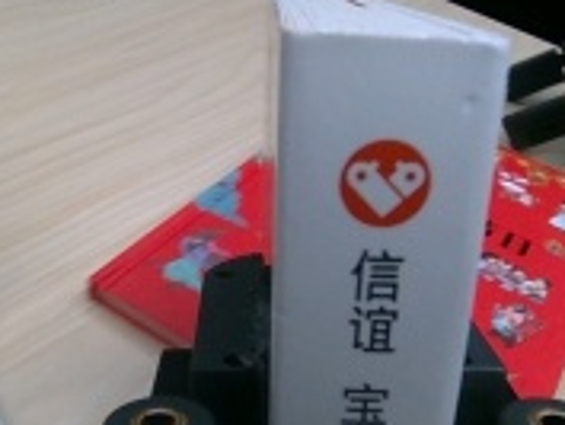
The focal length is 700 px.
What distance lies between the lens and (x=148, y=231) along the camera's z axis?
315mm

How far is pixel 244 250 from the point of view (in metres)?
0.302

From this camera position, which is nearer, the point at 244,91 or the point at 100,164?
the point at 100,164

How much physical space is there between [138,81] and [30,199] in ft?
0.429

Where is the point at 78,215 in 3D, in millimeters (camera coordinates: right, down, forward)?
(-94, 2, 315)

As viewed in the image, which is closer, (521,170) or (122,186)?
(122,186)

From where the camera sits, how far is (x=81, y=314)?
0.268m

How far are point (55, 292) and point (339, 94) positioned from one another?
24.2 cm

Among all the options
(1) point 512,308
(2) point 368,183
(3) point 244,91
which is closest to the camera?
(2) point 368,183

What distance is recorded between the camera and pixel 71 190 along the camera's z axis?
33.0 centimetres

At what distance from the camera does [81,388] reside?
241mm

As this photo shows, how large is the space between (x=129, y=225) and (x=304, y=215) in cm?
26.5

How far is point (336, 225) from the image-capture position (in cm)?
6.3

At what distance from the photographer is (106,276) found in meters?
0.273

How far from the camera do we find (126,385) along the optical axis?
24.6 cm

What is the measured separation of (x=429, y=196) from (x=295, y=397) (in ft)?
0.079

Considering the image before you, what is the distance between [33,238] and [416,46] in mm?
270

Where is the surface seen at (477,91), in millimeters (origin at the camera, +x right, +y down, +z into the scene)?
(16, -10, 58)

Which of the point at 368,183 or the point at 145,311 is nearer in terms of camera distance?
the point at 368,183

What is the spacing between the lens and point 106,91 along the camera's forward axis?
1.337 feet

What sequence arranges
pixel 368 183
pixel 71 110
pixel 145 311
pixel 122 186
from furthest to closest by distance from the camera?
1. pixel 71 110
2. pixel 122 186
3. pixel 145 311
4. pixel 368 183

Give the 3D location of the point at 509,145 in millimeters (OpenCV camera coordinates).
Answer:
(140, -41, 442)

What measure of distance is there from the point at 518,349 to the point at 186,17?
1.125 feet
